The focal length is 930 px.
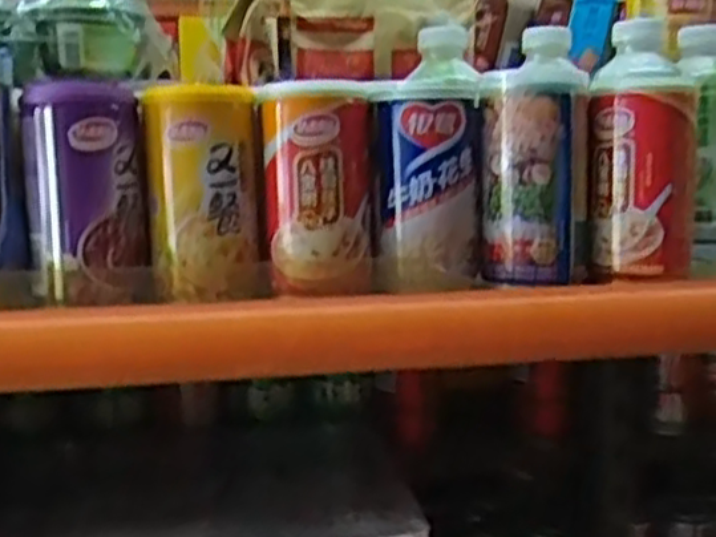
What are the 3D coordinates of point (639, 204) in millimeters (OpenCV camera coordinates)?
(169, -39, 552)

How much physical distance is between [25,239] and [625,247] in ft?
1.144

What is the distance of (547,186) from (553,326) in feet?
0.264

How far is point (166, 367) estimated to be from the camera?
496mm

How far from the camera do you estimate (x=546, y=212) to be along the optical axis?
53.8 centimetres

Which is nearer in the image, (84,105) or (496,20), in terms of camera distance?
(84,105)

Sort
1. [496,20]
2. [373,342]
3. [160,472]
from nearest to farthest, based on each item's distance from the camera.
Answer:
[373,342] → [160,472] → [496,20]

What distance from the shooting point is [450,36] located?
804 mm

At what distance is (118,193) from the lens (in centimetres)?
53.1

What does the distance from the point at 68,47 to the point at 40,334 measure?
28.3cm

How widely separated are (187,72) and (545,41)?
49.2 cm

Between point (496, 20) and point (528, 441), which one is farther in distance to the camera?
point (496, 20)

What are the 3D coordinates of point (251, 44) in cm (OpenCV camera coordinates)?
(-8.7, -18.4, 76.4)

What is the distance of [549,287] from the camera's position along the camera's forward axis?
538mm

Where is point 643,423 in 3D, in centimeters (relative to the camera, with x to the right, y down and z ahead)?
(28.0, 15.2, 90.1)

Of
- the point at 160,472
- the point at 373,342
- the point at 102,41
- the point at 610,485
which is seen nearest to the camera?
the point at 373,342

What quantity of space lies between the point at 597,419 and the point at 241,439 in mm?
339

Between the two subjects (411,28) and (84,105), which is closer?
(84,105)

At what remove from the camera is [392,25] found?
878 millimetres

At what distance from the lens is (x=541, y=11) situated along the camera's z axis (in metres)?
1.074

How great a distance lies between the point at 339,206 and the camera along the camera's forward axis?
53.8cm

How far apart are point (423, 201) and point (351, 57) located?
38.1 centimetres

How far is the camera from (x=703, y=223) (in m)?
0.799
